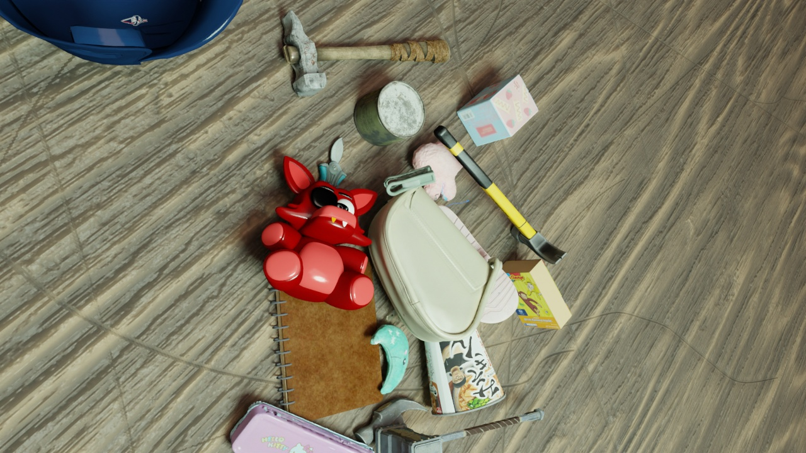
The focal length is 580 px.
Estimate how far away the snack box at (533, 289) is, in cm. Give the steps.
Edge pixels: (516, 260), (553, 329)
True size: about 14.4 cm
Apparent size = sqrt((553 - 516)^2 + (329 - 260)^2) = 78 px
Distance from the camera = focal length * true size / apparent size = 580 * 14.4 / 78 = 107.1 cm
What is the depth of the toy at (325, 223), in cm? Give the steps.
Edge pixels: (295, 160), (295, 298)
True size: about 19.1 cm
Apparent size = 298 - 160 = 138 px
Distance from the camera = focal length * true size / apparent size = 580 * 19.1 / 138 = 80.3 cm
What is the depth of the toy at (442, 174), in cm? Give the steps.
Edge pixels: (437, 142), (437, 200)
True size: about 9.9 cm
Apparent size = 200 - 142 = 58 px
Distance from the camera = focal length * true size / apparent size = 580 * 9.9 / 58 = 99.0 cm
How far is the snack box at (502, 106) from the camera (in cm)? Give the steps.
Edge pixels: (467, 131), (530, 93)
True size: about 13.4 cm
Apparent size = sqrt((530 - 467)^2 + (131 - 93)^2) = 74 px
Distance from the camera = focal length * true size / apparent size = 580 * 13.4 / 74 = 105.0 cm
